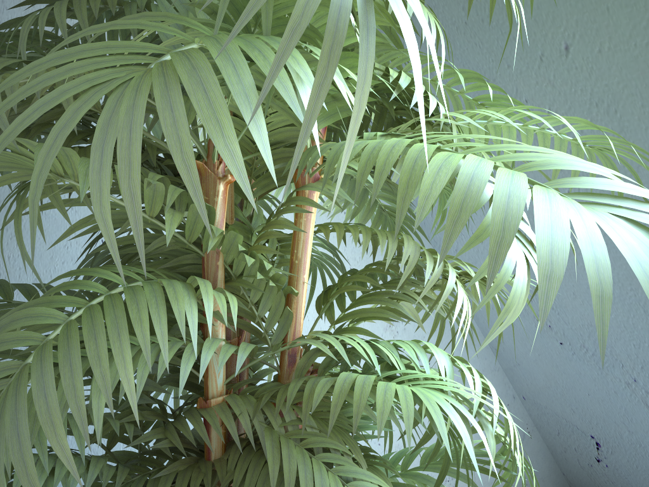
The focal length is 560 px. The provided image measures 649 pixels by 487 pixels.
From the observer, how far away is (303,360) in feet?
2.17

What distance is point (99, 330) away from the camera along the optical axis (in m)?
0.43

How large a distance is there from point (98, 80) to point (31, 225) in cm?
8

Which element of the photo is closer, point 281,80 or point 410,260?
point 281,80

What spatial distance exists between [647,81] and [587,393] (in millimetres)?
1184

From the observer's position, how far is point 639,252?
0.26 metres

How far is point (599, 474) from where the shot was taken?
217cm

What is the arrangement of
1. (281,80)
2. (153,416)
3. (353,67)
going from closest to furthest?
(281,80), (353,67), (153,416)

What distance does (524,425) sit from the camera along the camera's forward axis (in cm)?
232

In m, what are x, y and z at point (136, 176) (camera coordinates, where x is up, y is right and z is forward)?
(0.03, -0.08, 0.24)

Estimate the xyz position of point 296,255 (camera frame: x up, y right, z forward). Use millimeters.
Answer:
(-14, -33, 648)

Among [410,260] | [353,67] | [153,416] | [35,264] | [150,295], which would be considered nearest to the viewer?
[150,295]

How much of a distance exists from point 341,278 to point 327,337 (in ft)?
0.62

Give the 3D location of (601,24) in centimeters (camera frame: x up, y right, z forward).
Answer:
(42, 53, 107)

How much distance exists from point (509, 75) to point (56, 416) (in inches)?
48.3

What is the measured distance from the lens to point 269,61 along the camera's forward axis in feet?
0.99

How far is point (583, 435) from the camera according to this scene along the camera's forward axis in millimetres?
2080

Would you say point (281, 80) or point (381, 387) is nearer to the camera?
point (281, 80)

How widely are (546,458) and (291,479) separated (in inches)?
87.0

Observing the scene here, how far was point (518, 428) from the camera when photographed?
2.31 meters

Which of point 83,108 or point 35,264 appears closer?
point 83,108

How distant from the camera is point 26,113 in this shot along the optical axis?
0.26 metres

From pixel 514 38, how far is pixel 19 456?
1.22 m
